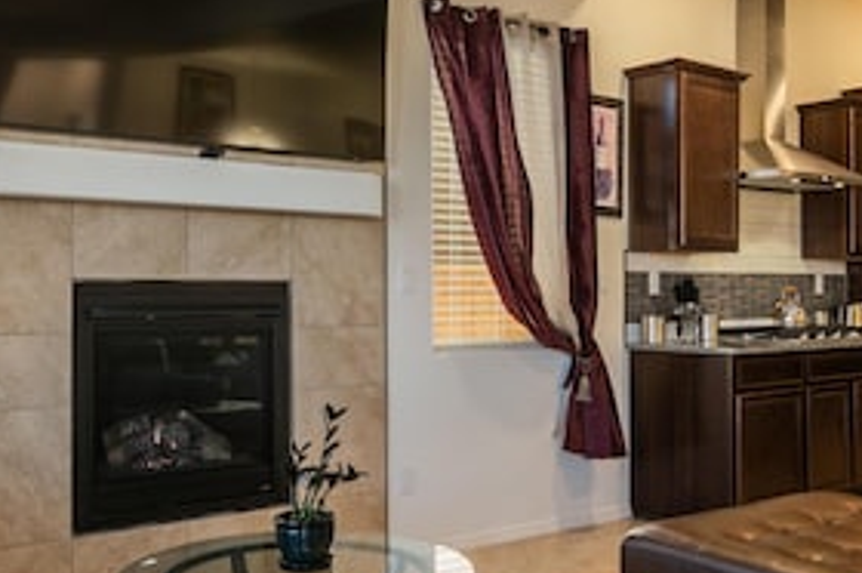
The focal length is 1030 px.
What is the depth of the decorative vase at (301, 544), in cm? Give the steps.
Edges: (304, 510), (304, 572)
Physical size ≈ 15.6 cm
Apparent size = 572 - 510 = 62 px
Distance = focal length × physical size / apparent size = 1030 × 15.6 / 62 = 259.2 cm
